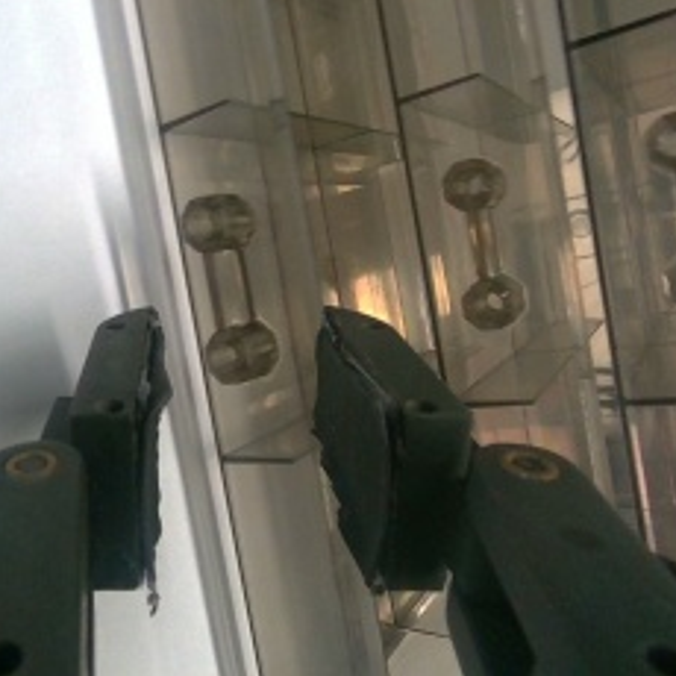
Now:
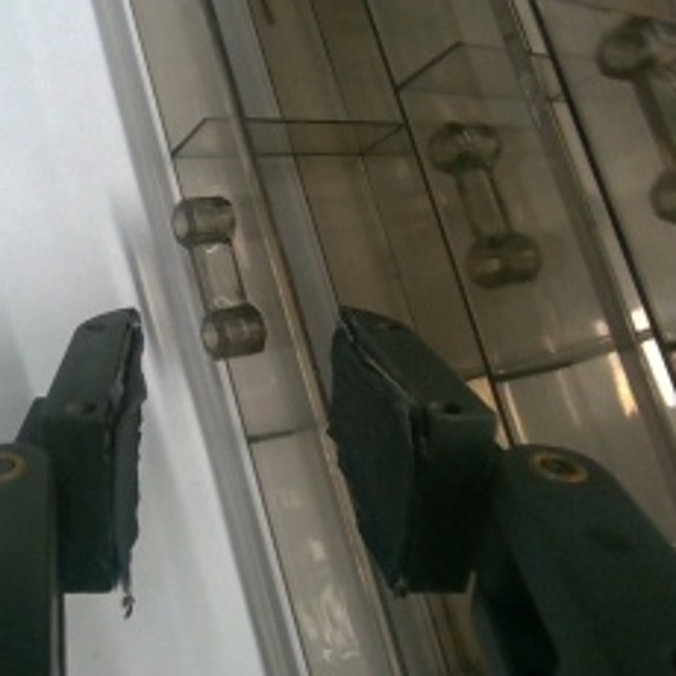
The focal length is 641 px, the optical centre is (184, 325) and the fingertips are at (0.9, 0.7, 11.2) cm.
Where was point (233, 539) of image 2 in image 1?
[200, 563]
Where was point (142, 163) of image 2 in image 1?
[127, 136]
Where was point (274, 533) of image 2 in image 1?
[240, 555]
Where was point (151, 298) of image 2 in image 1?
[132, 298]
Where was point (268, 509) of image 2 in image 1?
[237, 530]
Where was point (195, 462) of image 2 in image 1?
[168, 484]
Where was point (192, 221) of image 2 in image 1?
[217, 223]
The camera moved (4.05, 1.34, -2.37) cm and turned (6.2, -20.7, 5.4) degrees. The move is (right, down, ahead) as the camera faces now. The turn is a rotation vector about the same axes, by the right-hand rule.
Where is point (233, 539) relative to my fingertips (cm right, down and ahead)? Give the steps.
In image 1: (200, 563)
Lens distortion: small
Without the rotation = (200, 563) rotated by (-6.2, 20.7, -5.4) degrees = (482, 657)
Disparity in x = 482 - 233 = 249 px
Pixels from centre = 482 - 184 = 298 px
Depth = (focal length * move right - pixels from centre * move ahead) / disparity = (641 * 4.05 - 298 * (-2.37)) / 249 = (2596.05 - (-706.26)) / 249 = 3302.31 / 249 = 13.3 cm
Right of the camera = (x - centre x) * depth / focal length = (233 - 184) * 13.3 / 641 = 1.0 cm
Down from the camera = (y - centre y) * depth / focal length = (539 - 325) * 13.3 / 641 = 4.4 cm
From the fingertips = (right, down, depth) - fingertips = (1.0, 4.4, 13.3) - (0.9, 0.7, 11.2) = (0.1, 3.7, 2.1) cm
Would the fingertips close on that exact spot? no
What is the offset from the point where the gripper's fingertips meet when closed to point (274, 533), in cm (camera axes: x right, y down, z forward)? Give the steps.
In image 1: (240, 555)
Lens distortion: small
Without the rotation = (240, 555) rotated by (-6.2, 20.7, -5.4) degrees = (532, 650)
Disparity in x = 532 - 274 = 258 px
Pixels from centre = 532 - 184 = 348 px
Depth = (focal length * move right - pixels from centre * move ahead) / disparity = (641 * 4.05 - 348 * (-2.37)) / 258 = (2596.05 - (-824.76)) / 258 = 3420.81 / 258 = 13.3 cm
Right of the camera = (x - centre x) * depth / focal length = (274 - 184) * 13.3 / 641 = 1.9 cm
Down from the camera = (y - centre y) * depth / focal length = (533 - 325) * 13.3 / 641 = 4.3 cm
From the fingertips = (right, down, depth) - fingertips = (1.9, 4.3, 13.3) - (0.9, 0.7, 11.2) = (1.0, 3.6, 2.1) cm
Would the fingertips close on that exact spot? no
